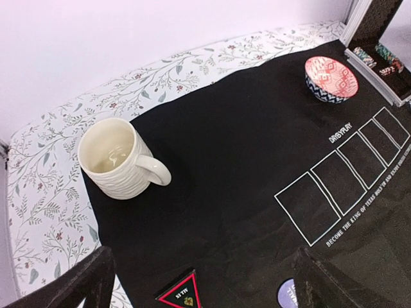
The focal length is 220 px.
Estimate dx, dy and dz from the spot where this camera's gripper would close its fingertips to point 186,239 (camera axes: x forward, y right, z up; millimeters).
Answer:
(192, -24, -71)

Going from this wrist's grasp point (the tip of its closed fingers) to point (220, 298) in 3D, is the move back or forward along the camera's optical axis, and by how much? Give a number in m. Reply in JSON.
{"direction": "forward", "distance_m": 0.150}

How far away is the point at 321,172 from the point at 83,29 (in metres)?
0.507

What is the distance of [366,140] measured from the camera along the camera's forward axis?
348 millimetres

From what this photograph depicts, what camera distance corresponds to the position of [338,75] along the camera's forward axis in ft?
1.300

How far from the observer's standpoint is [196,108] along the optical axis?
39.8cm

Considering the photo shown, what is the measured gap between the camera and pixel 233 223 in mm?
294

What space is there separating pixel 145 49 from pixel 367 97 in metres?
0.527

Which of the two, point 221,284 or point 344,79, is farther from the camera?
point 344,79

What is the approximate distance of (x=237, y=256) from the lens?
0.271 metres

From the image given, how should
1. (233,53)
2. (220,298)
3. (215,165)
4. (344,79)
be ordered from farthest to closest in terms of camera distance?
1. (233,53)
2. (344,79)
3. (215,165)
4. (220,298)

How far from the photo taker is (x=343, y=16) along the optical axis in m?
0.590

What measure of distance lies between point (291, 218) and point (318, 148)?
0.137m

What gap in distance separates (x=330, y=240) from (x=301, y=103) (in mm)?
259

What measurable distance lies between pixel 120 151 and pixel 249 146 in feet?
0.689

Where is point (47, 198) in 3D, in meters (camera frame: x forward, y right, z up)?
(0.324, -0.285, -0.085)

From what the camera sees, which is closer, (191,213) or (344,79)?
(191,213)

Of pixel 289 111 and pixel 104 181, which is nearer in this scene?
pixel 104 181

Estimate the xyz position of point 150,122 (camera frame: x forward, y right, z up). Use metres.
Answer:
(0.388, -0.096, 0.053)

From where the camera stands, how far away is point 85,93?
44.6 centimetres

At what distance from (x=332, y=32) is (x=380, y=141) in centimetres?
41.7

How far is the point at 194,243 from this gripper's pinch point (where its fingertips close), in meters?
0.204

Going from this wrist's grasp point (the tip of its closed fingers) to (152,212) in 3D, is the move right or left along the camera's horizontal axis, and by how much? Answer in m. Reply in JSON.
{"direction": "left", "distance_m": 0.075}

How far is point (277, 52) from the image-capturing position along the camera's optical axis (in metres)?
0.486

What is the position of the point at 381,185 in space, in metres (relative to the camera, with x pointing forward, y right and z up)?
(0.302, 0.322, -0.061)

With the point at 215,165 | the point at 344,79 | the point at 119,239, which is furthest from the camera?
the point at 344,79

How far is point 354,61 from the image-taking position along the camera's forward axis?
0.449 metres
